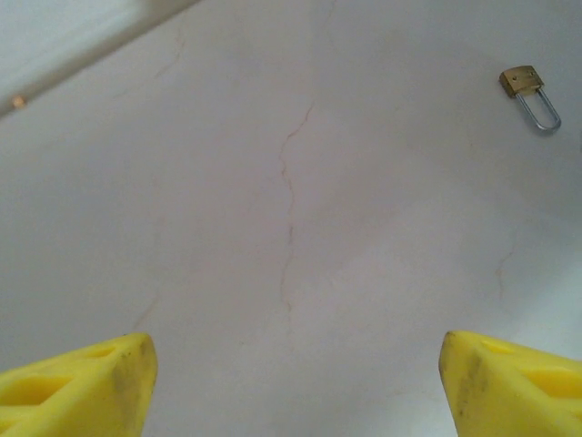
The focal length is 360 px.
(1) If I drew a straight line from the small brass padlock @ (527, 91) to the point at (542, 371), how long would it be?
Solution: 34.8 centimeters
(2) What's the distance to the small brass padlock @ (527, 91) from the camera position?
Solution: 33.3 centimeters
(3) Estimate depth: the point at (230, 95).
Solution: 36.7 centimeters
